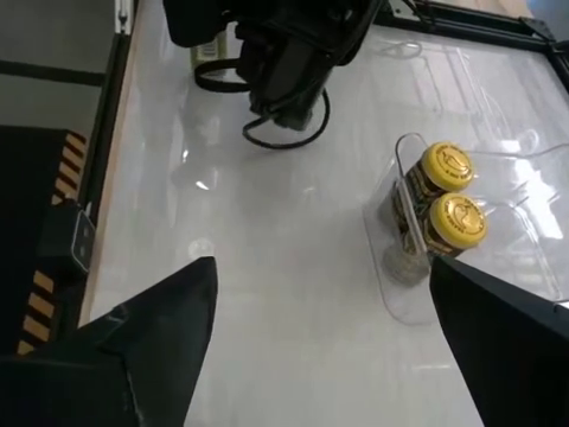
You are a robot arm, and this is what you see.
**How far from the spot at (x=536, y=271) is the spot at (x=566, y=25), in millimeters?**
approx. 3359 millimeters

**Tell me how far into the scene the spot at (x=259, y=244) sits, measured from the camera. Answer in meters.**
approx. 0.398 meters

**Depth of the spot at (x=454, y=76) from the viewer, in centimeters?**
approx. 61.9 centimeters

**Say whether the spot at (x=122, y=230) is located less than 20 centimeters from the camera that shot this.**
nope

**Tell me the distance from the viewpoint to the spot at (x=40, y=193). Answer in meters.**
approx. 1.232 meters

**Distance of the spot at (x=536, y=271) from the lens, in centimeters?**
approx. 45.6 centimeters

